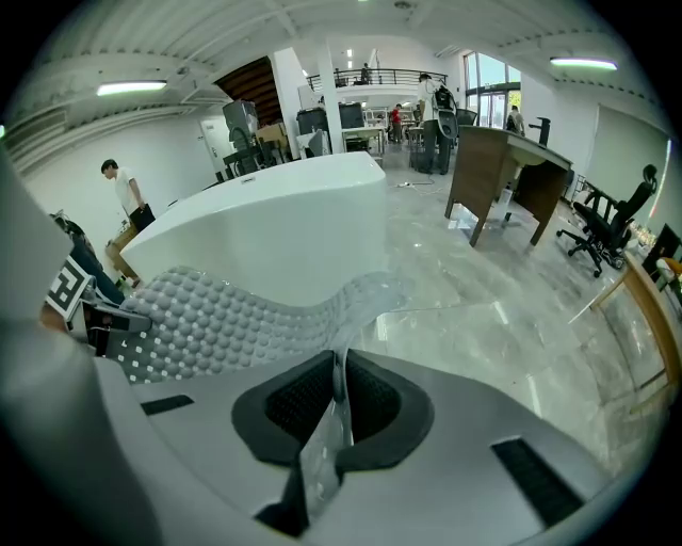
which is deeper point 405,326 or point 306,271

point 405,326

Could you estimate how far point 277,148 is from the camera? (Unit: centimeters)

251.5

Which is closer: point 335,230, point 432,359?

point 335,230

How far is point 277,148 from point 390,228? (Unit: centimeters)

282.4

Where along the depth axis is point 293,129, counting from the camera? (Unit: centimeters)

256.3

